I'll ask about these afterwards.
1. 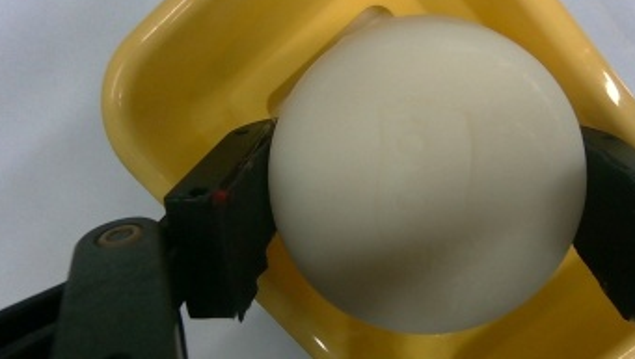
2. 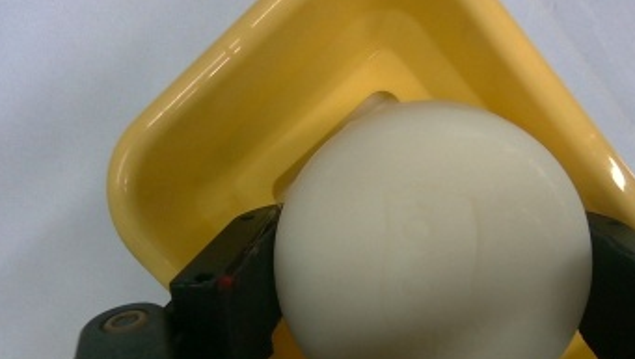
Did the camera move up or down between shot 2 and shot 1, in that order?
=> Down
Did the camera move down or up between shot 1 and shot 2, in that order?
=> Up
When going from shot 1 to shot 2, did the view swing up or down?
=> Up
